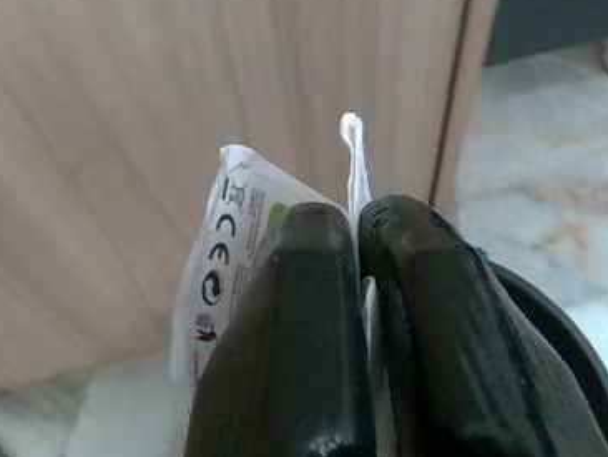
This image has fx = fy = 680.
<question>Does the thin white printed wrapper @ (231, 221) or point (166, 140) sit farther from the camera? Format: JSON</question>
<answer>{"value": "point (166, 140)"}</answer>
<question>Please compare point (588, 158) and point (75, 75) and say which is nearer to the camera. Format: JSON</question>
<answer>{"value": "point (75, 75)"}</answer>
<question>Point (291, 77) — depth in m? Format: JSON</question>
<answer>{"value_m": 0.371}</answer>
